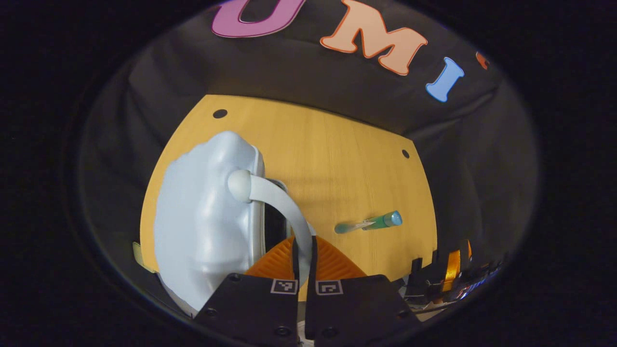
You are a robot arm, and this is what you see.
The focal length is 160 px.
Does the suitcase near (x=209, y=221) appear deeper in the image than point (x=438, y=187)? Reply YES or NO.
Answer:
NO
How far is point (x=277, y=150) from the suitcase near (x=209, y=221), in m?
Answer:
Best guess: 0.393 meters.
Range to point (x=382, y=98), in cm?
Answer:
49.1 centimeters.
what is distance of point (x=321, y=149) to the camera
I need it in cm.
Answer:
It's about 51.8 centimeters away.
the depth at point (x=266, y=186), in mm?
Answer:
119 millimeters.
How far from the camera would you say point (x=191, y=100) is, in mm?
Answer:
Roughly 480 millimeters from the viewpoint.
